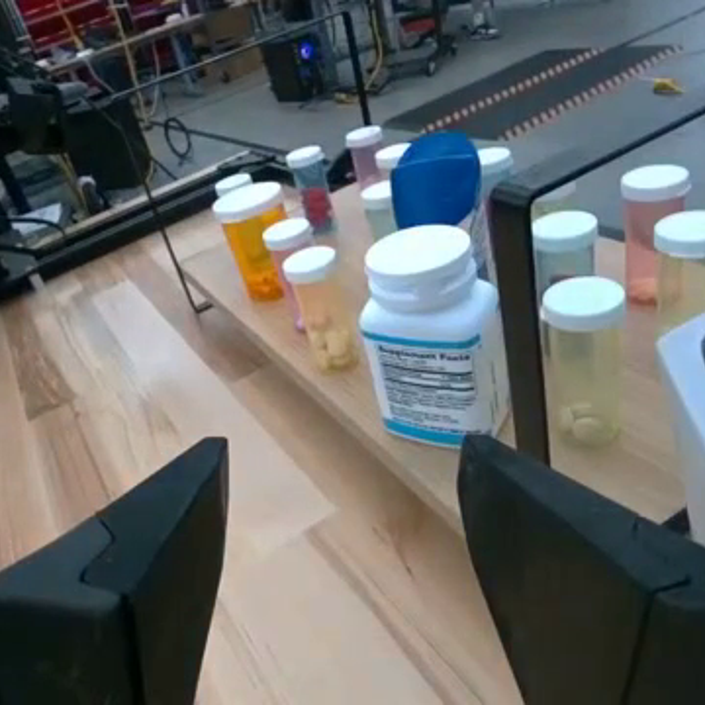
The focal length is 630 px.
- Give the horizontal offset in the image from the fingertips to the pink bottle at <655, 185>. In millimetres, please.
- About 150 millimetres to the right, I think.
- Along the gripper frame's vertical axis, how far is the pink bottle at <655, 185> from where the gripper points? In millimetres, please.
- It's 29 millimetres up in the gripper's frame.
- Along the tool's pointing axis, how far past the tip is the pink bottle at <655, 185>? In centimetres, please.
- Around 18.8 centimetres forward.
